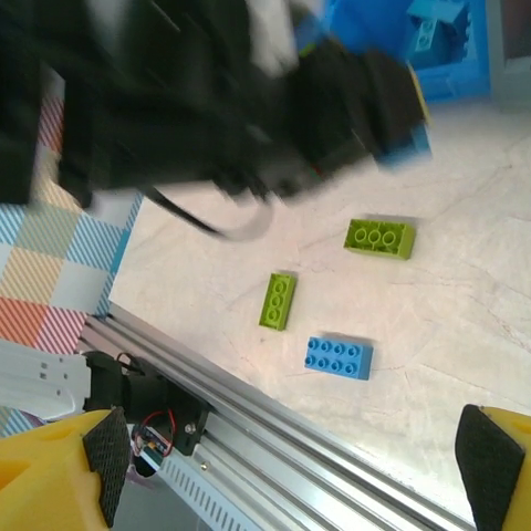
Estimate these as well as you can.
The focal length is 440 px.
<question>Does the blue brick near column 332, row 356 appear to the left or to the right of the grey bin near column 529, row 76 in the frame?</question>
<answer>Left</answer>
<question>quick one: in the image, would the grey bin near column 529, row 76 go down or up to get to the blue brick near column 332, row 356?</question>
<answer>Down</answer>
